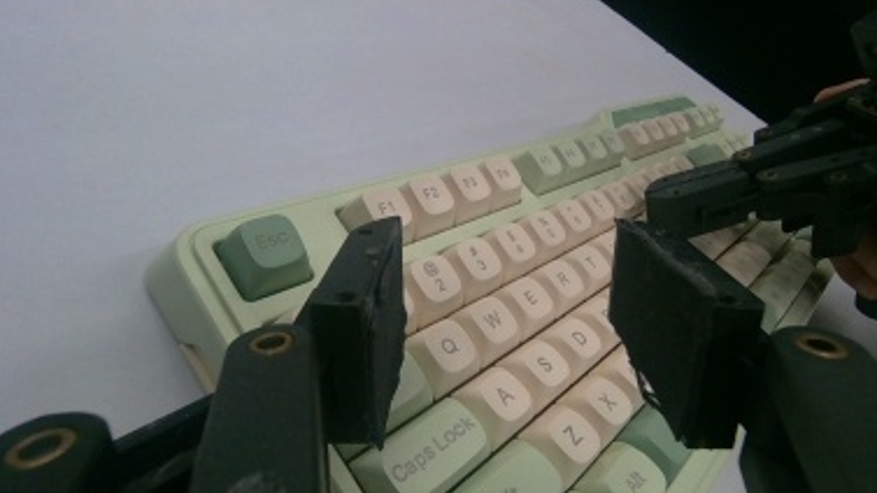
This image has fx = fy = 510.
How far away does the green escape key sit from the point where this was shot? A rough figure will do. 5 in
